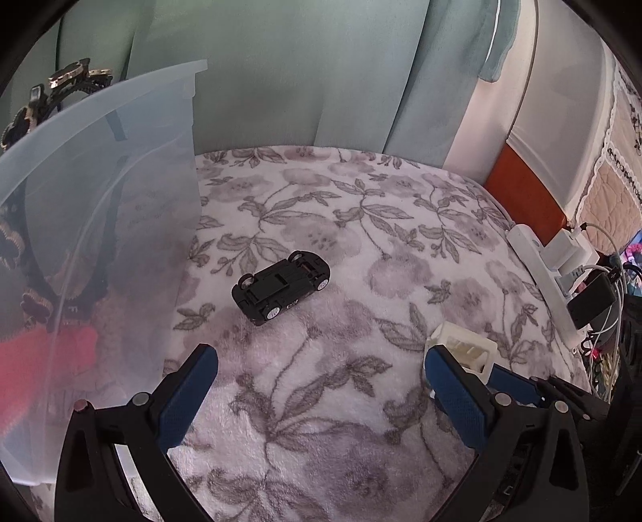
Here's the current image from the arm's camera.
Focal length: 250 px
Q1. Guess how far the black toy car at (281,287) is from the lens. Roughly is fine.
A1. 17 centimeters.

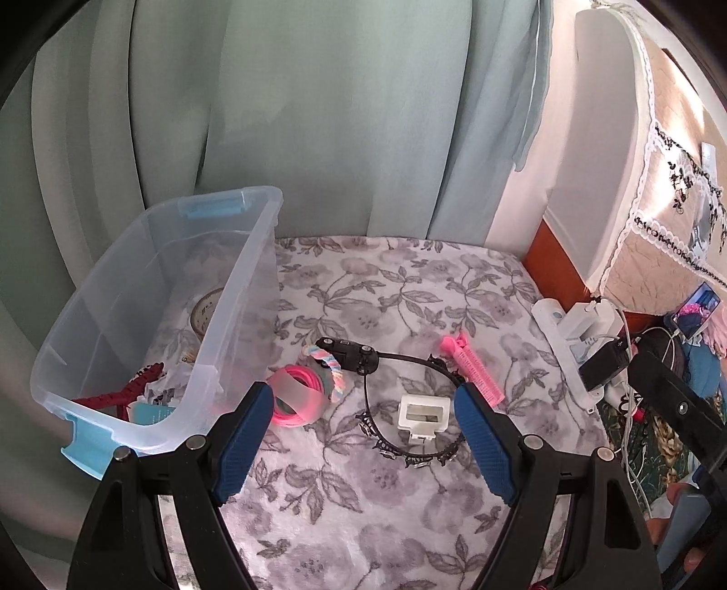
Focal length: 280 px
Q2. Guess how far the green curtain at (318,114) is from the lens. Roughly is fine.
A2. 30 centimeters.

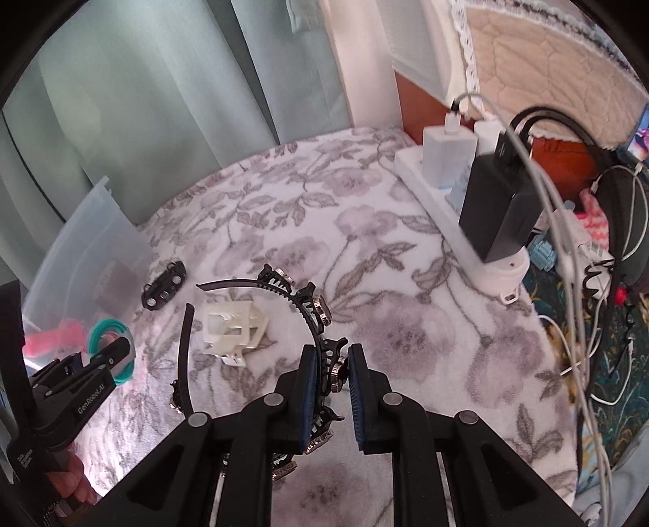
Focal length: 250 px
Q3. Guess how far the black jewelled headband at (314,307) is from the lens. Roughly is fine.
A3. 14 centimeters.

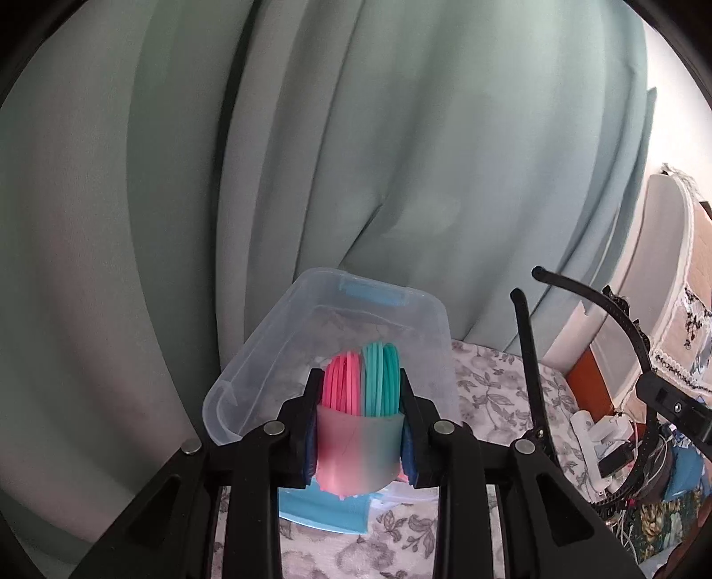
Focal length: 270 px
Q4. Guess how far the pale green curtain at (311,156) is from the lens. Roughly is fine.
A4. 33 centimeters.

